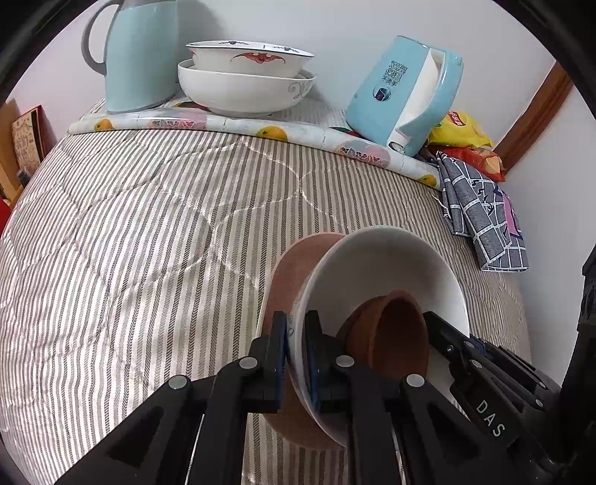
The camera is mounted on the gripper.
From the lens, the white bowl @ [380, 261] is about 5.3 in away.
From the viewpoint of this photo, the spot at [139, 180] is 7.3 in away.
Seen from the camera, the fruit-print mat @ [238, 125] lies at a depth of 9.3 in.
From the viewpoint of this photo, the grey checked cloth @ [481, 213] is 9.5 in away.
